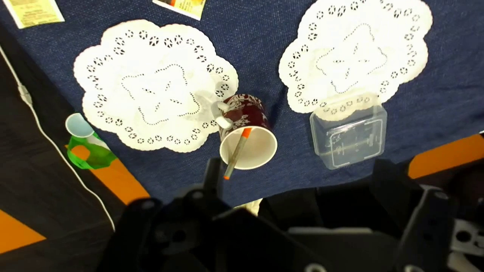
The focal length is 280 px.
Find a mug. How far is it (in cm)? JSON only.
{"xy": [237, 112], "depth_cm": 43.4}
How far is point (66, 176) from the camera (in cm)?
148.0
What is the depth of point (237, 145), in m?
0.442
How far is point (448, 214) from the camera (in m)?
0.098
